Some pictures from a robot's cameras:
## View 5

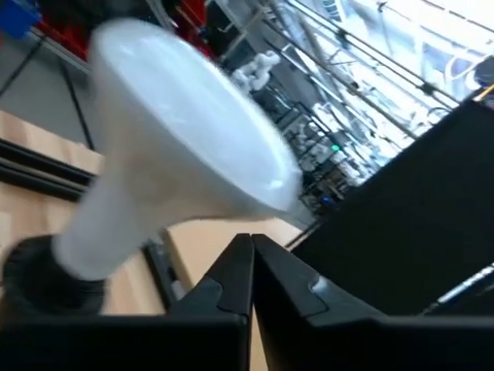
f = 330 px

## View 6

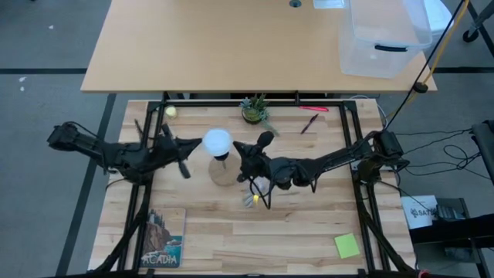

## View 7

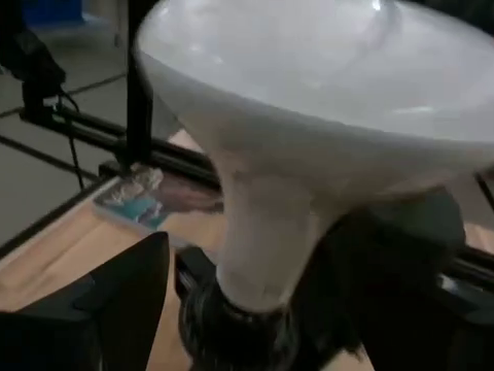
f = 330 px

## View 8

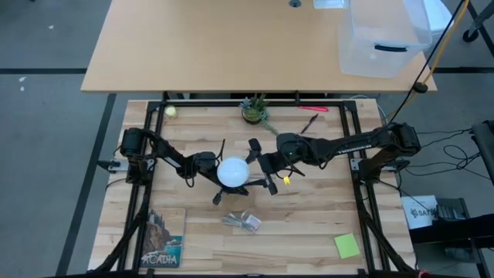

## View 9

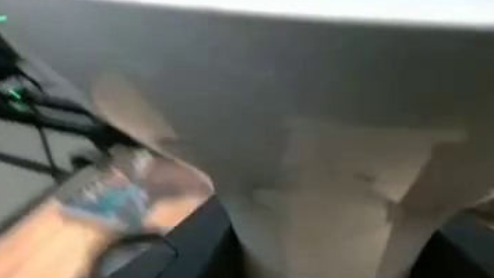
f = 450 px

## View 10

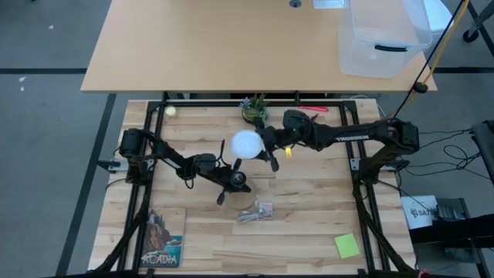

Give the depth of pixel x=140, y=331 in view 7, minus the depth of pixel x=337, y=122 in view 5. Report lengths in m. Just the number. -5.2
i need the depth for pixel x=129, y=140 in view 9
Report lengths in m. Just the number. 0.7
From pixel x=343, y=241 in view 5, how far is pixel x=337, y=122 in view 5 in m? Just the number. 4.3
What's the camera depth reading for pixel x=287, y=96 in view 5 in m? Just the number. 5.3
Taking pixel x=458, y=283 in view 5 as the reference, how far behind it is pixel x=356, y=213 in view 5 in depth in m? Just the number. 0.2
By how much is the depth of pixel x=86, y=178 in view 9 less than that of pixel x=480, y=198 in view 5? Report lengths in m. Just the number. 0.5
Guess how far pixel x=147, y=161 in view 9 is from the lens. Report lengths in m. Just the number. 0.6
